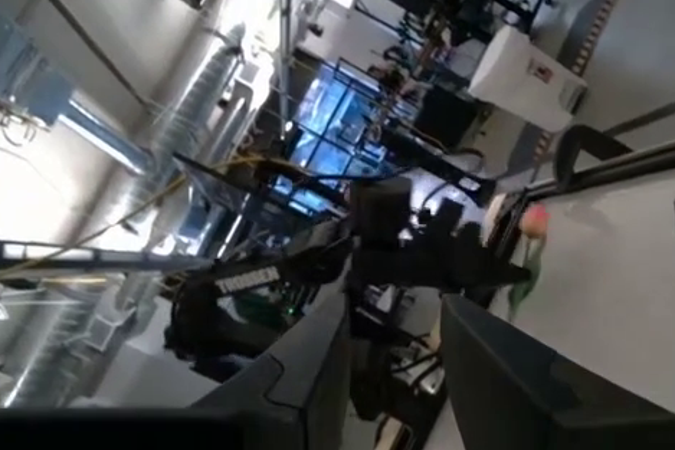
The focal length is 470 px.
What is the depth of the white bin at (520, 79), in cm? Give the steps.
Real span ~ 39.9 cm
Opposite edges: (514, 114), (544, 54)
Apparent span = sqrt((544 - 514)**2 + (114 - 54)**2) = 67 px
Depth = focal length * real span / apparent span = 470 * 39.9 / 67 = 279.9 cm
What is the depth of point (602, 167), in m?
0.561
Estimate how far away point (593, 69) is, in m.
2.938
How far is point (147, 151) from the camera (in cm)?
405.3
